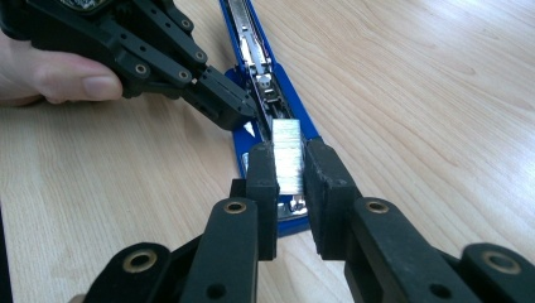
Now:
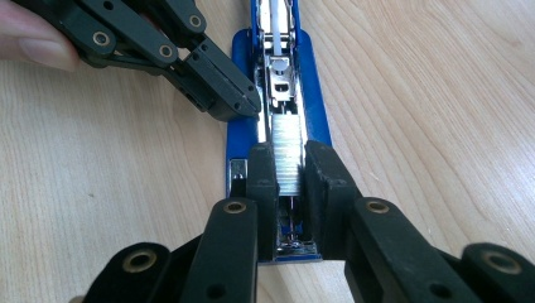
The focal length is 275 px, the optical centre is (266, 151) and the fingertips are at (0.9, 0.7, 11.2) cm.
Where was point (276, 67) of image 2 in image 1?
[262, 80]
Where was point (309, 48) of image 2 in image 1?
[283, 73]
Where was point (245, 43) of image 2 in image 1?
[234, 77]
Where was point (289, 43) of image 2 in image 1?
[268, 66]
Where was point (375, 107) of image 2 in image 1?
[346, 106]
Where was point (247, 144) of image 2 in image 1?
[250, 146]
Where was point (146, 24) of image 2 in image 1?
[168, 59]
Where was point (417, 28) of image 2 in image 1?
[358, 48]
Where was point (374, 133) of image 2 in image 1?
[359, 131]
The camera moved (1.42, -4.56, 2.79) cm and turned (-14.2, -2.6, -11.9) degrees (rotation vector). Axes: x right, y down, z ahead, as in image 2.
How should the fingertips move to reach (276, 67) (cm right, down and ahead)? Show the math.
Match in image 1: (262, 80)
Lens distortion: small
With the camera's turn undone = (262, 80) rotated by (14.2, 2.6, 11.9) degrees = (299, 3)
Parallax in y = 3 - 67 = -64 px
Pixels from centre = 3 - 151 = -148 px
Depth = (focal length * move down - pixels from centre * move ahead) / parallax = (275 * (-4.56) - (-148) * 2.79) / (-64) = (-1254 - (-412.92)) / (-64) = -841.08 / (-64) = 13.1 cm
Right of the camera = (x - centre x) * depth / focal length = (276 - 266) * 13.1 / 275 = 0.5 cm
Down from the camera = (y - centre y) * depth / focal length = (67 - 151) * 13.1 / 275 = -4.0 cm
Offset = (right, down, depth) - fingertips = (0.5, -4.0, 13.1) - (0.9, 0.7, 11.2) = (-0.4, -4.7, 1.9) cm
Between the fingers? no
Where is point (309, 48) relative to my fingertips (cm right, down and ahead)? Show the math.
Match in image 1: (283, 73)
Lens distortion: small
With the camera's turn undone = (283, 73) rotated by (14.2, 2.6, 11.9) degrees = (323, -1)
Parallax in y = -1 - 48 = -49 px
Pixels from centre = -1 - 151 = -152 px
Depth = (focal length * move down - pixels from centre * move ahead) / parallax = (275 * (-4.56) - (-152) * 2.79) / (-49) = (-1254 - (-424.08)) / (-49) = -829.92 / (-49) = 16.9 cm
Right of the camera = (x - centre x) * depth / focal length = (309 - 266) * 16.9 / 275 = 2.6 cm
Down from the camera = (y - centre y) * depth / focal length = (48 - 151) * 16.9 / 275 = -6.3 cm
Offset = (right, down, depth) - fingertips = (2.6, -6.3, 16.9) - (0.9, 0.7, 11.2) = (1.7, -7.0, 5.7) cm
Between the fingers? no
